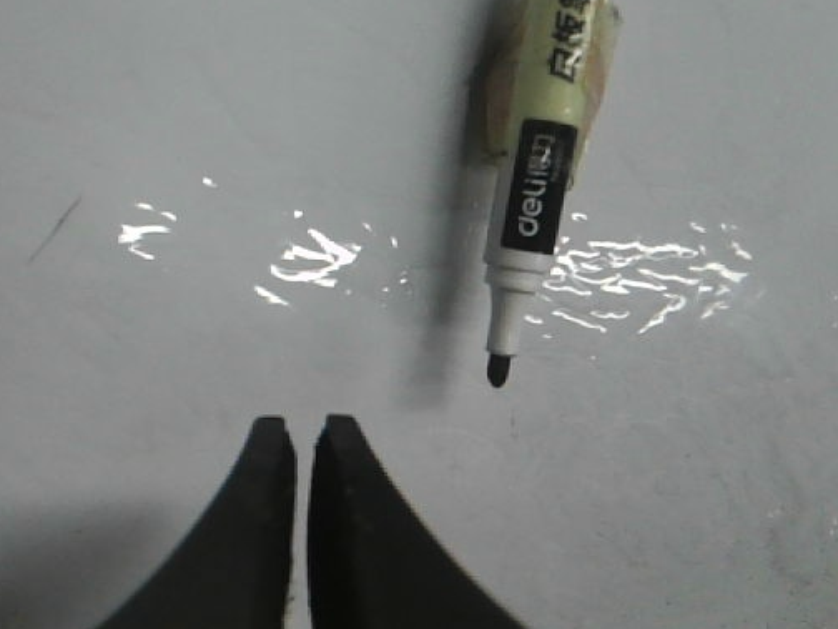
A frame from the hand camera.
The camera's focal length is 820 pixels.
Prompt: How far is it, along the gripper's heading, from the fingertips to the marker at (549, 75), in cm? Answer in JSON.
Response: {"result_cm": 8.2}

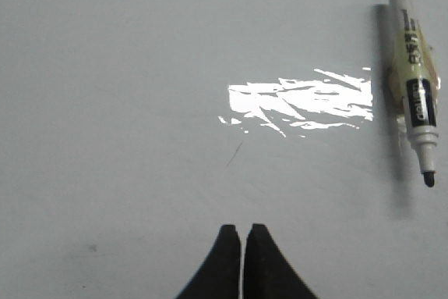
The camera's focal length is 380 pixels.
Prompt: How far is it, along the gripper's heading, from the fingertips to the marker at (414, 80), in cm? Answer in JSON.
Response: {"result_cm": 11.5}

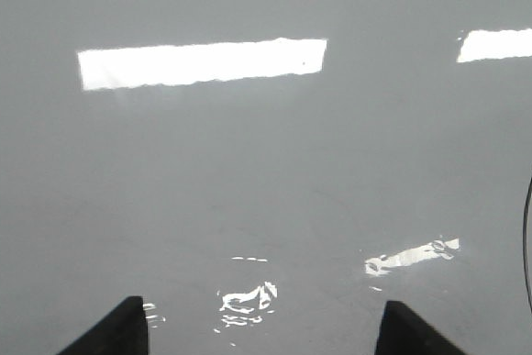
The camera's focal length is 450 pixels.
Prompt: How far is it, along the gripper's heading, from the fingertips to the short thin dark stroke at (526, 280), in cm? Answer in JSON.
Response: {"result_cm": 14.7}

